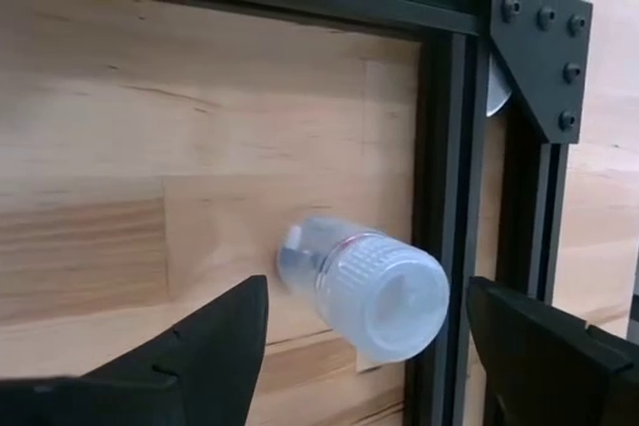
- With focus locked on the bottle at pixel x=371, y=281, does the black frame rail at pixel x=530, y=31 sit behind the focus or in front of the focus?
- Behind the focus
- Moving the black frame rail at pixel x=530, y=31 the greatest distance sideways to touch a side border, which border, left or right, would it touch?
- Left
- Which would a vertical shutter slit moving right-to-left across the frame expose last, the bottle at pixel x=371, y=281 or the black frame rail at pixel x=530, y=31?
- The bottle
- Were both items moved onto the same ray from the camera without changing their distances, which would be the occluder, the black frame rail at pixel x=530, y=31 or the bottle at pixel x=371, y=281?
- The bottle
